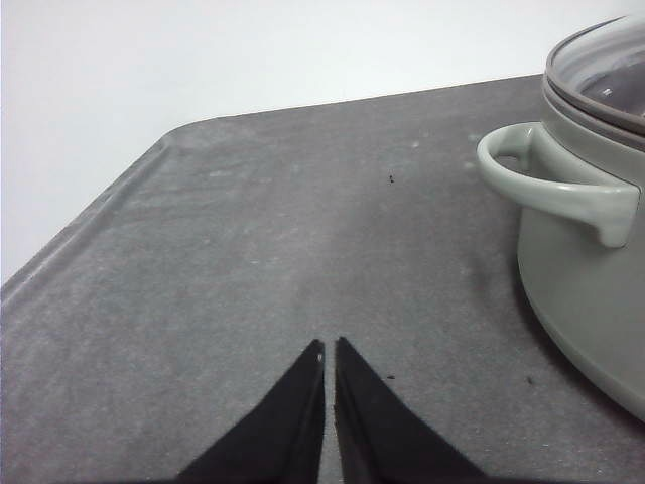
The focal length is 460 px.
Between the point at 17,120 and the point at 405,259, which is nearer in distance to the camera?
the point at 405,259

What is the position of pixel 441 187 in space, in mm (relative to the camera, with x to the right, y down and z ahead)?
(108, -54, 442)

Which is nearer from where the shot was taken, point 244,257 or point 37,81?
point 244,257

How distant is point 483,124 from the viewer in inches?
21.85

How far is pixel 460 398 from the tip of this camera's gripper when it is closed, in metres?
0.151

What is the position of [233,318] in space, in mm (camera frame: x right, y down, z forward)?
(-70, 54, 330)

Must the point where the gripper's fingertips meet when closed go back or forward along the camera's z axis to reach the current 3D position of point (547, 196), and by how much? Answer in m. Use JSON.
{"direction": "forward", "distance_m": 0.047}

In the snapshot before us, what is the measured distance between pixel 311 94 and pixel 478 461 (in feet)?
1.995

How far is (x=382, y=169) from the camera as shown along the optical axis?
49.6cm

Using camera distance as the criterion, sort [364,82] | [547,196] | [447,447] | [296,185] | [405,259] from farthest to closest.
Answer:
[364,82] → [296,185] → [405,259] → [547,196] → [447,447]

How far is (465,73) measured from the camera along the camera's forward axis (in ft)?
2.249

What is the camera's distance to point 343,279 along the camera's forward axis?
348 mm

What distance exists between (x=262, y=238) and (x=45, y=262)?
20.7cm

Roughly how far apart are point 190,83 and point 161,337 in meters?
0.516

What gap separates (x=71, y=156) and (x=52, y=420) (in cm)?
65.5

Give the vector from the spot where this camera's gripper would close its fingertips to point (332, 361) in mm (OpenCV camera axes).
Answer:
(0, 44, 160)

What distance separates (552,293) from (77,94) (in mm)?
782

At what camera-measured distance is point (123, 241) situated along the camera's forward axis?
0.452 m

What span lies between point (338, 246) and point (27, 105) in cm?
67.4

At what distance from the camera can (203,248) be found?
1.369 feet

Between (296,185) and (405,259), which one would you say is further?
(296,185)

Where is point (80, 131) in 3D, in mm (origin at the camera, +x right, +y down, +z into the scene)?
(-424, -188, 780)

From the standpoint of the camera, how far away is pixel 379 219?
411mm

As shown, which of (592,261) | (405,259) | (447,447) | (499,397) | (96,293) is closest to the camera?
(447,447)

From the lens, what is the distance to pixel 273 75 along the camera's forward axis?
0.703 meters

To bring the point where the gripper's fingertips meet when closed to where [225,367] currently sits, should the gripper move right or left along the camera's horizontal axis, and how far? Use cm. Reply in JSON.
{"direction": "left", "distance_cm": 6.8}

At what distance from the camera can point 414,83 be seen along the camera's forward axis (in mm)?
697
